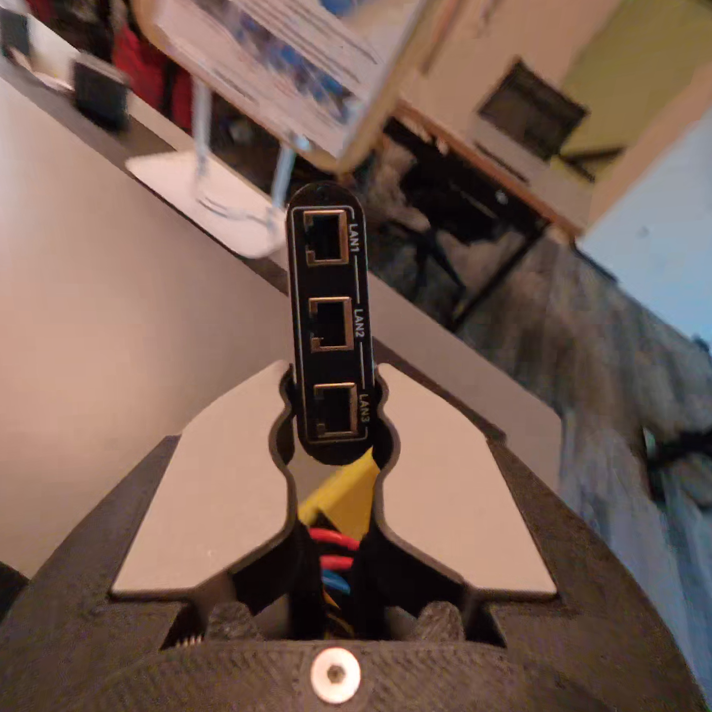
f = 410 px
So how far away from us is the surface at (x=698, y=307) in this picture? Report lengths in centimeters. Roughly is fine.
414

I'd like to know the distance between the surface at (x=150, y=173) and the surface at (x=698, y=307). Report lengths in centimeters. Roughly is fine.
502

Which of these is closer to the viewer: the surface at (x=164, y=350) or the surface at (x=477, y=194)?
surface at (x=164, y=350)

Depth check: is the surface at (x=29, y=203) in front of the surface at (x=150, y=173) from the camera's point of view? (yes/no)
Yes.

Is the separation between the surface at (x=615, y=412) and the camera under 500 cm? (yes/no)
Yes.

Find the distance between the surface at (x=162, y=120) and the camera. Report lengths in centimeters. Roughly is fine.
73

